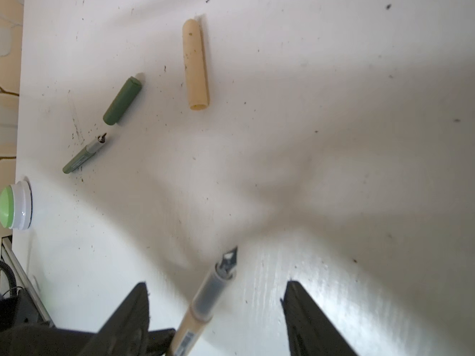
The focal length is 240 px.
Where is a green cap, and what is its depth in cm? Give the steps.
Pixel: (5, 208)
Edges: (5, 187), (5, 227)
Apparent span = 227 - 187 = 40 px
Physical span ≈ 6.9 cm
Depth = focal length × physical span / apparent span = 240 × 6.9 / 40 = 41.4 cm
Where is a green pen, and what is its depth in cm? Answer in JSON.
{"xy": [86, 153], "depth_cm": 27.6}
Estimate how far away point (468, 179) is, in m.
0.086
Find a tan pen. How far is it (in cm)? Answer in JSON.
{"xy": [195, 328], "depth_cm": 11.8}
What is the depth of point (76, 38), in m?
0.319
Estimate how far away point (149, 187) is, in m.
0.209
